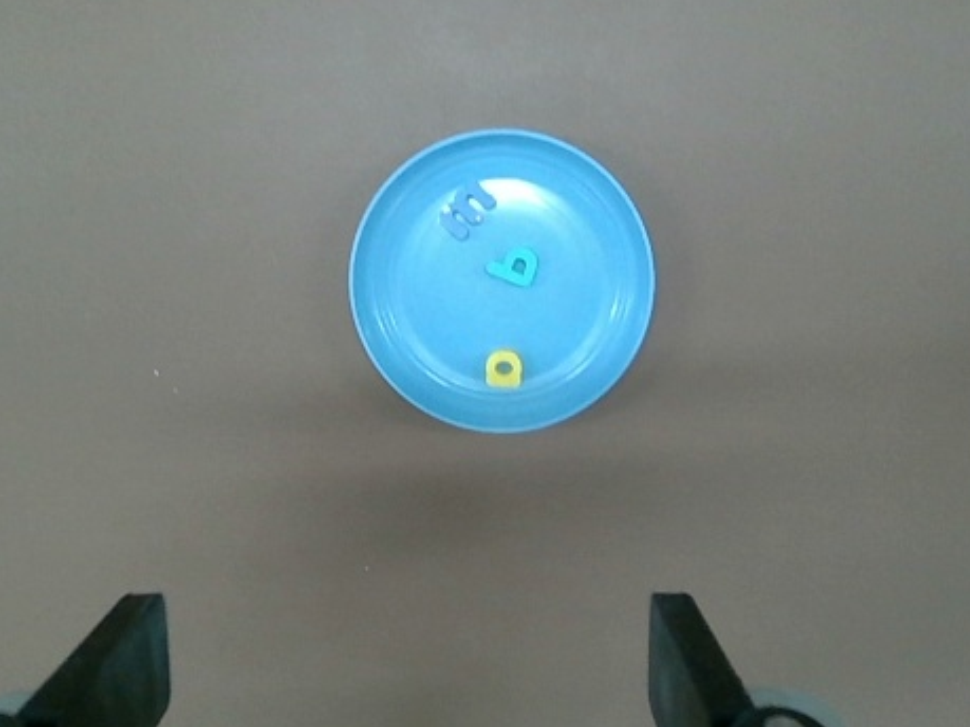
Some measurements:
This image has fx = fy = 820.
- Point to the blue plate.
= 417,296
